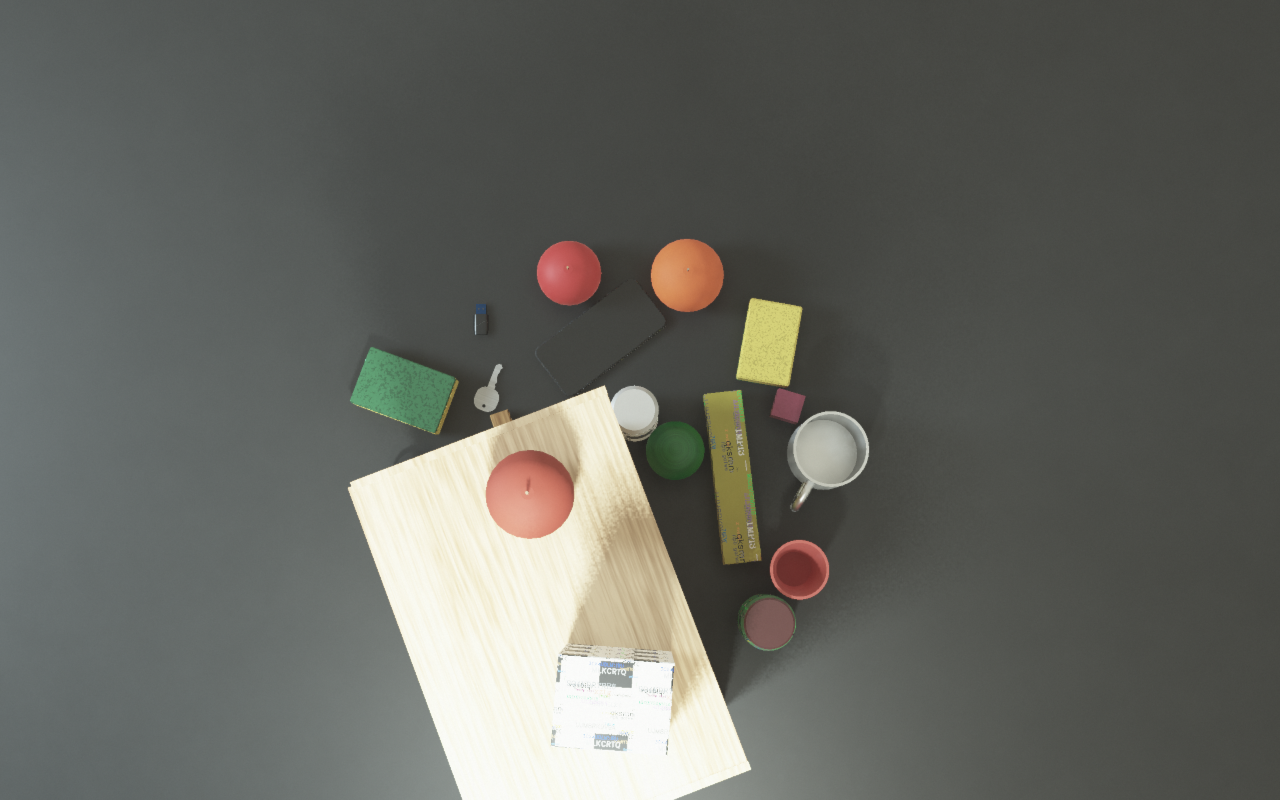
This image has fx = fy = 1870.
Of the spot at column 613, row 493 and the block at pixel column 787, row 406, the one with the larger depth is the block at pixel column 787, row 406.
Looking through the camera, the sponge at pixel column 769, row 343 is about 2.13 m away.
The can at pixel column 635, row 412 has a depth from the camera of 2.02 m.
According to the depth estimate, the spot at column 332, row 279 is 2.17 m from the camera.
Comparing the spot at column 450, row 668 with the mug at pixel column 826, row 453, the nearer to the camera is the spot at column 450, row 668.
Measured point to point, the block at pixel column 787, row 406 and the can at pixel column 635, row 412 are 0.20 m apart.
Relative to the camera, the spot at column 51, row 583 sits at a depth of 2.14 m.
